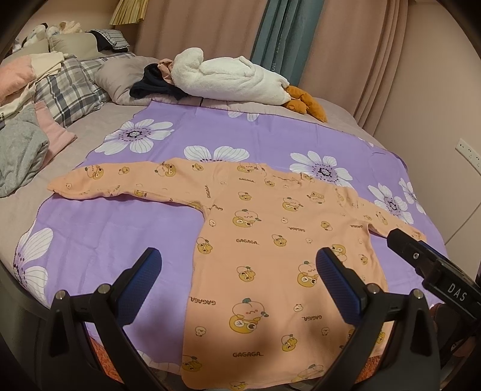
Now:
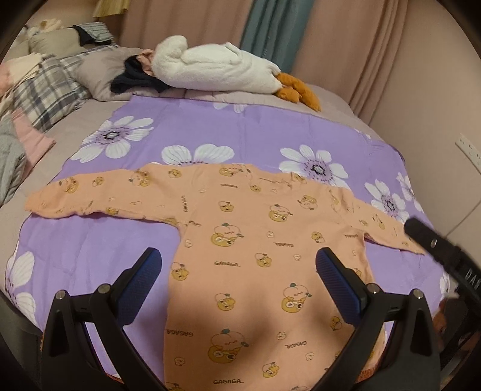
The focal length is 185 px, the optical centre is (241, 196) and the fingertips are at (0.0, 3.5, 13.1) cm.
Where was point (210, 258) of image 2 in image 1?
[232, 236]
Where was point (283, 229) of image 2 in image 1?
[296, 217]
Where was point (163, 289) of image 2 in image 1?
[188, 261]
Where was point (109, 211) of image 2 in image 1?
[137, 193]
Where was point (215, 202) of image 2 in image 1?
[235, 192]
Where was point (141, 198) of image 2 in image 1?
[167, 186]
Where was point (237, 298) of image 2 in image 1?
[257, 271]
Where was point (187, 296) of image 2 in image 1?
[210, 267]
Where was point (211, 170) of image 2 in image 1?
[230, 167]
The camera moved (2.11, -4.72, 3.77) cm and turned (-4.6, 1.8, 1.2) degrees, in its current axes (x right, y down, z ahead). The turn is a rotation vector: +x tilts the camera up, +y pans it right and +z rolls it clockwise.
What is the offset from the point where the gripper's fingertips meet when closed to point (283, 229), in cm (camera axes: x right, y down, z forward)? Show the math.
In image 1: (296, 217)
Lens distortion: small
With the camera's turn undone = (296, 217) rotated by (4.6, -1.8, -1.2) degrees = (290, 201)
Parallax in y = 201 − 229 = -28 px
Pixels from centre = 201 − 196 = 5 px
Depth = (focal length × move down − pixels from centre × move ahead) / parallax = (185 × (-4.72) − 5 × 3.77) / (-28) = (-873.2 − 18.85) / (-28) = -892.05 / (-28) = 31.9 cm
Right of the camera ≈ 7.6 cm
Down from the camera ≈ 5.7 cm
From the fingertips = (right, down, depth) − fingertips = (7.6, 5.7, 31.9) − (0.0, 3.5, 13.1) = (7.6, 2.2, 18.8) cm
Between the fingers? no
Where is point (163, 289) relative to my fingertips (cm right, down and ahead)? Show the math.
In image 1: (188, 261)
Lens distortion: too large to triangulate
Depth by eye ≈ 19.9 cm
Right of the camera ≈ -9.9 cm
Down from the camera ≈ 11.8 cm
From the fingertips = (right, down, depth) − fingertips = (-9.9, 11.8, 19.9) − (0.0, 3.5, 13.1) = (-9.9, 8.3, 6.8) cm
Between the fingers? no
